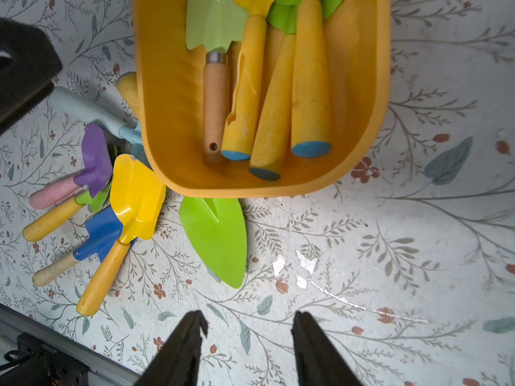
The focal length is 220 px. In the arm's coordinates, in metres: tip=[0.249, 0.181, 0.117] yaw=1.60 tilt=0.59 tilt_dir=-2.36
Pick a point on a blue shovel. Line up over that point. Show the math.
Blue shovel: pixel (105, 226)
Where the gripper would land: (303, 252)
Gap right in the picture: about -0.261 m
Gap up in the picture: about 0.003 m
Picture right, in the arm's axes = (cos(yaw), sin(yaw)) = (cos(1.60), sin(1.60)) = (-0.029, 1.000)
Picture up, in the arm's axes = (-sin(yaw), cos(yaw)) = (-1.000, -0.029)
Move = gap right * picture right + gap up * picture up = -0.261 * (-0.029, 1.000) + 0.003 * (-1.000, -0.029) = (0.005, -0.261) m
New position = tip + move = (0.249, 0.181) + (0.005, -0.261) = (0.254, -0.080) m
Length of the move = sqrt(0.005^2 + (-0.261)^2) = 0.261 m
Lined up before the move (within 0.02 m)? 0.261 >= 0.02, so no
